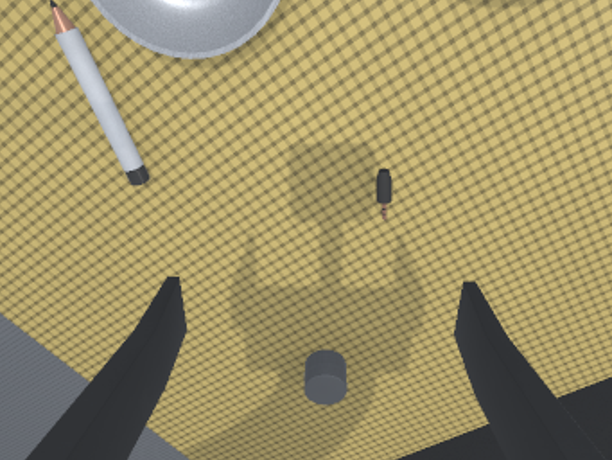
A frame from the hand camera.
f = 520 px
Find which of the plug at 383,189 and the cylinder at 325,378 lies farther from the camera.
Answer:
The cylinder
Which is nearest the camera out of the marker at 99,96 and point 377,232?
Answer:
The marker at 99,96
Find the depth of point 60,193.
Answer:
Approximately 0.365m
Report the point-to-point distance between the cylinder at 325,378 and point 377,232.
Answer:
Approximately 0.124m
